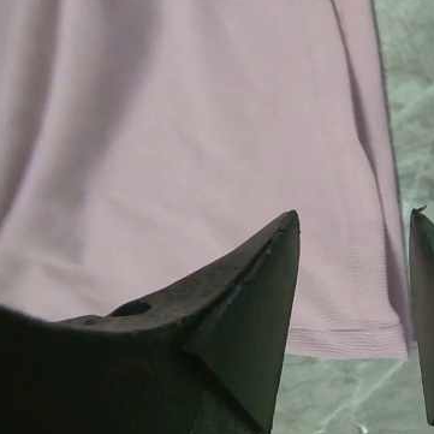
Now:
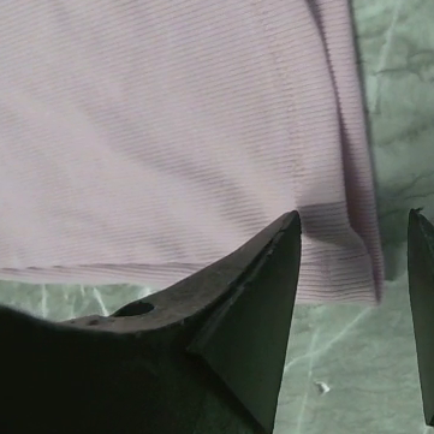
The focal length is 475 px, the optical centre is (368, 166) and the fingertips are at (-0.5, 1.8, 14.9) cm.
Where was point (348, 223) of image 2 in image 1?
[388, 300]
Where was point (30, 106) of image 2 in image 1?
[164, 215]
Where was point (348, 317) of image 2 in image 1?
[384, 370]
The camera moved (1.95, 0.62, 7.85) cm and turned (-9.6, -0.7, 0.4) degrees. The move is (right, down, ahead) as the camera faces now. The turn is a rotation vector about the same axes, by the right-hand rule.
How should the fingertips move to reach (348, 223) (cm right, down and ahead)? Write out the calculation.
In image 1: (388, 300)
Lens distortion: small
Corrected for the turn = (388, 300) rotated by (9.6, 0.7, -0.4) degrees = (394, 217)
Disparity in x = 394 - 348 = 46 px
Pixels from centre = 394 - 368 = 26 px
Depth = (focal length × move right - pixels from centre × move ahead) / disparity = (475 × 1.95 - 26 × 7.85) / 46 = (926.25 - 204.1) / 46 = 722.15 / 46 = 15.7 cm
Right of the camera = (x - centre x) × depth / focal length = (348 - 368) × 15.7 / 475 = -0.7 cm
Down from the camera = (y - centre y) × depth / focal length = (223 - 166) × 15.7 / 475 = 1.9 cm
From the fingertips = (right, down, depth) - fingertips = (-0.7, 1.9, 15.7) - (-0.5, 1.8, 14.9) = (-0.2, 0.1, 0.8) cm
Between the fingers? yes
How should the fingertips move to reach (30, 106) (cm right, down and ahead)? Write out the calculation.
In image 1: (164, 215)
Lens distortion: small
Corrected for the turn = (164, 215) rotated by (9.6, 0.7, -0.4) degrees = (172, 137)
Disparity in x = 172 - 30 = 142 px
Pixels from centre = 172 - 368 = -196 px
Depth = (focal length × move right - pixels from centre × move ahead) / disparity = (475 × 1.95 - (-196) × 7.85) / 142 = (926.25 - (-1538.6)) / 142 = 2464.85 / 142 = 17.4 cm
Right of the camera ≈ -12.6 cm
Down from the camera ≈ -2.3 cm
From the fingertips = (right, down, depth) - fingertips = (-12.6, -2.3, 17.4) - (-0.5, 1.8, 14.9) = (-12.1, -4.1, 2.5) cm
Between the fingers? no
